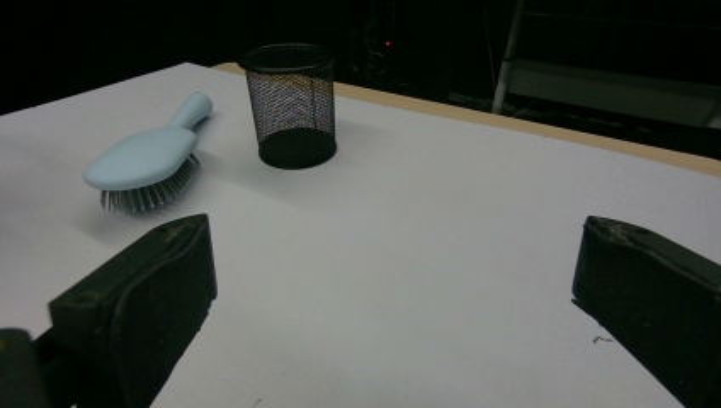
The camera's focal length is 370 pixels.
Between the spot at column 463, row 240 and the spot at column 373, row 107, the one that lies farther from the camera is the spot at column 373, row 107.
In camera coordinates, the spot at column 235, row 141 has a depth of 41.4 cm.
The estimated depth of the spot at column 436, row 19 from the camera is 172.7 cm.
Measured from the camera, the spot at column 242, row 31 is 151.8 cm away.
